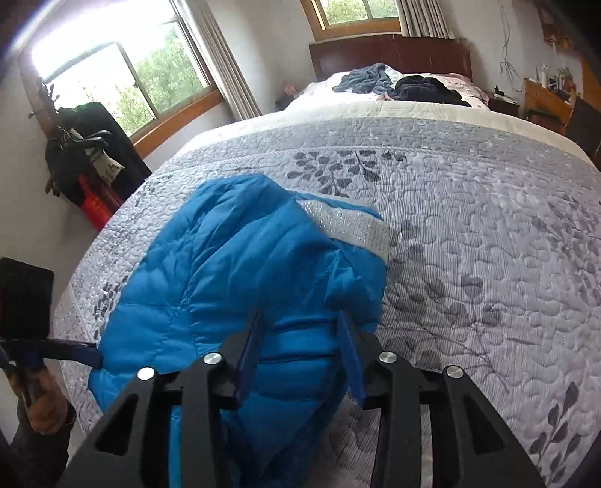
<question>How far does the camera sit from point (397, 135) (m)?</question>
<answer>around 0.347 m</answer>
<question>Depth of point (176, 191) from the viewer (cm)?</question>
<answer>around 48.1 cm</answer>
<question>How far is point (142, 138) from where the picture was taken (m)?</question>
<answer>around 1.259 m</answer>
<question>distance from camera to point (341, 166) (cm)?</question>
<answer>around 32.3 cm</answer>
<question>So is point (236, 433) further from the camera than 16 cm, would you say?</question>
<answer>no</answer>
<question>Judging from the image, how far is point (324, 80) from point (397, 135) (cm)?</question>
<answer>around 270.3 cm</answer>
